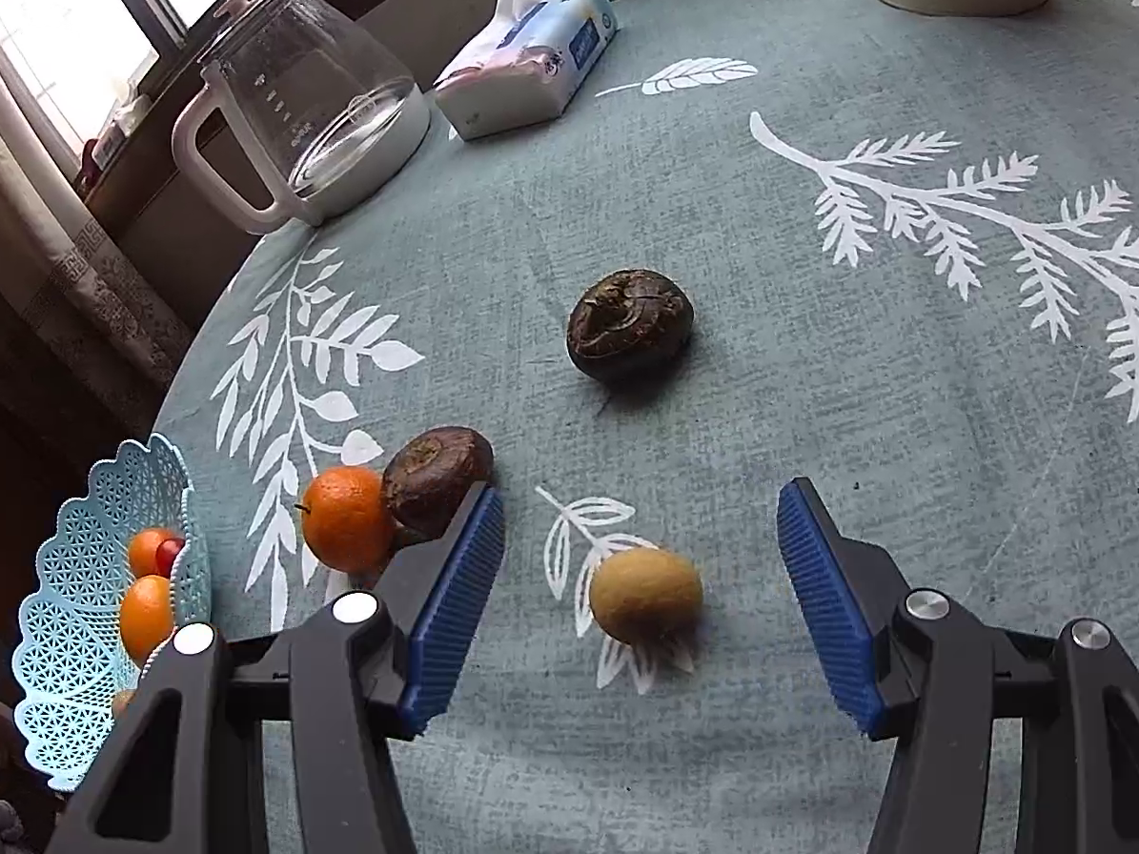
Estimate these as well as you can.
Mirror the photo across its vertical centre line. From the large orange at pixel (347, 531), which way is the small yellow-brown fruit at pixel (648, 596) now, right or left? left
With x counting up from the image's left edge, would assigning the dark brown fruit at pixel (633, 320)'s x to the large orange at pixel (347, 531) by mistake give an x that is too small or too large? too large
